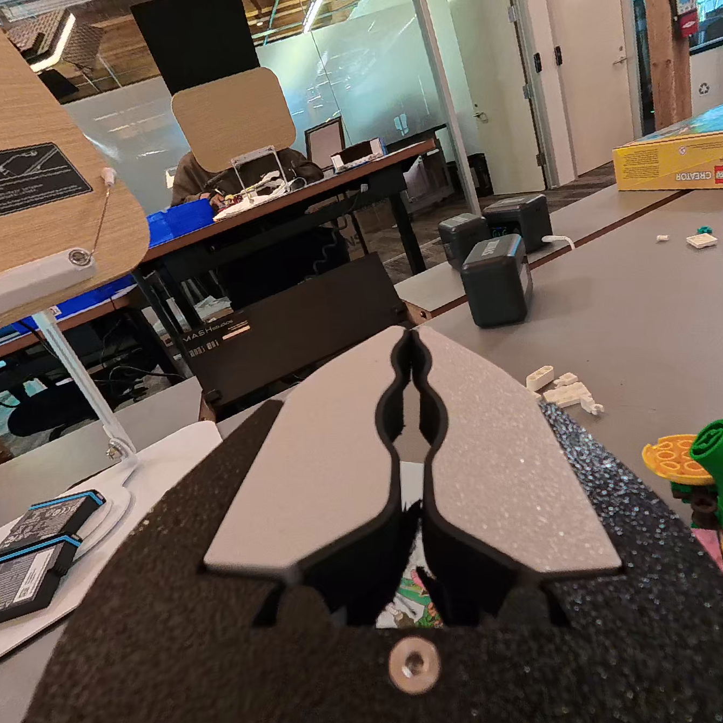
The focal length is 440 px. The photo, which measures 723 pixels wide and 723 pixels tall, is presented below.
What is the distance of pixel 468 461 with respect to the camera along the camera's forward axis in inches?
3.11

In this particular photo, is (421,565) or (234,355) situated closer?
(421,565)

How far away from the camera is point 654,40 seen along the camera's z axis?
111.51 inches

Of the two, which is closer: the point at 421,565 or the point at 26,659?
the point at 421,565

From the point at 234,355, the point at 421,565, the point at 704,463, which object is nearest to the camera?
the point at 704,463

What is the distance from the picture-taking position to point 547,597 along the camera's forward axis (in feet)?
0.190

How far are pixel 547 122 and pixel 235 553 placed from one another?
5007 mm

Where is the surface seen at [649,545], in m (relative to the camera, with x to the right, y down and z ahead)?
(0.044, 0.028, 0.062)

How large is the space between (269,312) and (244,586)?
0.482 metres

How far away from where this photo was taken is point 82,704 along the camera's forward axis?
0.053m

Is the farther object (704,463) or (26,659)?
(26,659)

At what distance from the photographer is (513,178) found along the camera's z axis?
4.808 meters

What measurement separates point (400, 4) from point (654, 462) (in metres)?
4.532

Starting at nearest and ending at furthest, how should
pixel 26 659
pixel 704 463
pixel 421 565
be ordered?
1. pixel 704 463
2. pixel 421 565
3. pixel 26 659

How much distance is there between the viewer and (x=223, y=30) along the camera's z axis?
4.297 feet

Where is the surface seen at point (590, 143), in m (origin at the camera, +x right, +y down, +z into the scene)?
(2.410, -2.285, 4.321)

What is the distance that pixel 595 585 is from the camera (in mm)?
58

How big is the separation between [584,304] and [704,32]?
222.31 inches

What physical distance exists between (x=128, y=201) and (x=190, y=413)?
205mm

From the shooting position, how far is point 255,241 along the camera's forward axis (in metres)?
1.592

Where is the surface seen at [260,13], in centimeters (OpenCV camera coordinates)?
(-73.5, -260.8, 338.3)

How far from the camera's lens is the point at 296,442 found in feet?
0.285

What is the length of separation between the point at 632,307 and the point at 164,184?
3756 millimetres
